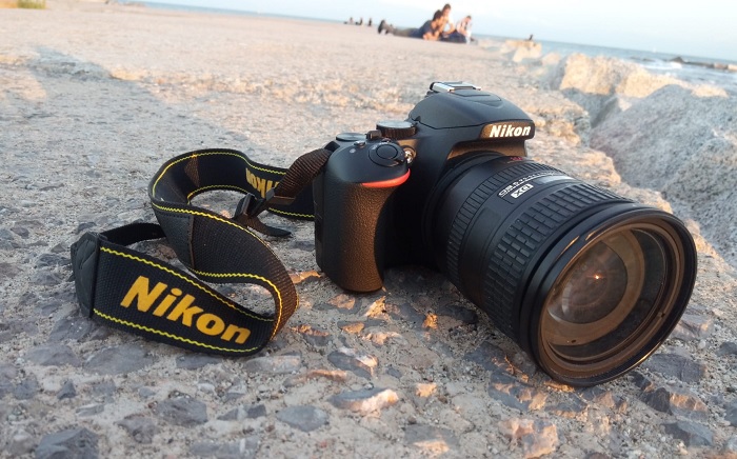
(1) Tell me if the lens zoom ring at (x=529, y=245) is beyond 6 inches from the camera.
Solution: yes
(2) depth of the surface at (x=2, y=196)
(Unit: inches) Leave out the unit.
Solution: 18.3
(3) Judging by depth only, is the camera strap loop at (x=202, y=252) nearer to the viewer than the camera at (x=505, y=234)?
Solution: no
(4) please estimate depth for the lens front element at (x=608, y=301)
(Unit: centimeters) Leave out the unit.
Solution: 34.9
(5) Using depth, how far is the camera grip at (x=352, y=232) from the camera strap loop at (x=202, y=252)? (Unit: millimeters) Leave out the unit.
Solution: 74
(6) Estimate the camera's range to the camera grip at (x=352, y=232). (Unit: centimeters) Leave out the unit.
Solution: 37.6
